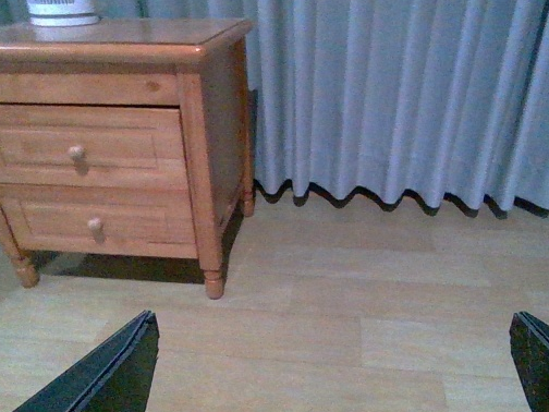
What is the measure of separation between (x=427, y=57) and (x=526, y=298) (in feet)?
1.88

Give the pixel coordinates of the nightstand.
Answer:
(100,40)

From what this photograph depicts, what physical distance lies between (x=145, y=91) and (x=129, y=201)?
20.5 centimetres

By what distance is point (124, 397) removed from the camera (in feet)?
0.28

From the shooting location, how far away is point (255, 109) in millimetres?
1034

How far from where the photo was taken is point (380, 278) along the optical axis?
100.4 centimetres

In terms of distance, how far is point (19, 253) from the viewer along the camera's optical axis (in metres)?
0.88

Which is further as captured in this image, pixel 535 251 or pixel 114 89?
pixel 535 251

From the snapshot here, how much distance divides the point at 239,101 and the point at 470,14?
509mm

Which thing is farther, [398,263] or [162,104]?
[398,263]

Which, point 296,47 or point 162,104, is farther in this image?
point 296,47

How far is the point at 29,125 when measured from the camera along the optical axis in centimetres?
76.3

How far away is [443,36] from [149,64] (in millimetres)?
608

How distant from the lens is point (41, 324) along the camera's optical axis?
0.86 metres

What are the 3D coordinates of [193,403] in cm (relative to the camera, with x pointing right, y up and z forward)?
(-13.2, -32.2, 69.4)

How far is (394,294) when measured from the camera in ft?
3.11

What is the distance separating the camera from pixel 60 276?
0.99 meters

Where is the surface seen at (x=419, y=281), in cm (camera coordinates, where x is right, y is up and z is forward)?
(34.0, -17.7, 98.8)
